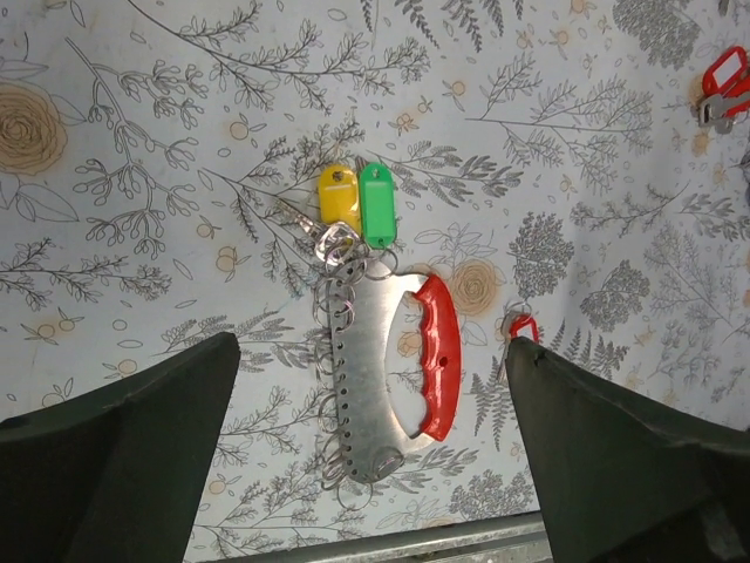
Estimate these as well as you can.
Tell me if the green tag @ (x=376, y=182) would slide into a 0.94 cm opening without touching the sides. Yes or no?
=> No.
In the real world, how long is the yellow-tagged key @ (x=336, y=187) in cm? Use a full sentence.
=> Along its longest axis, the yellow-tagged key @ (x=336, y=187) measures 3.0 cm.
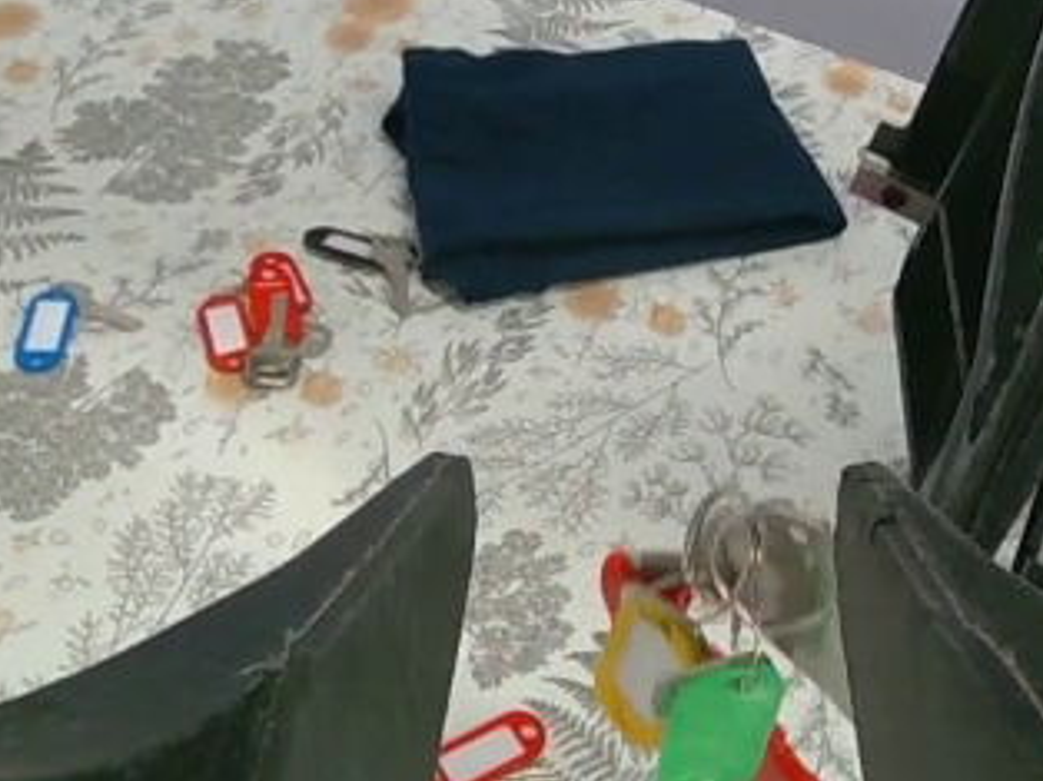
In the real world, how long is the dark navy cloth @ (x=642, y=157) in cm? Use a full sentence.
=> Along its longest axis, the dark navy cloth @ (x=642, y=157) measures 21.7 cm.
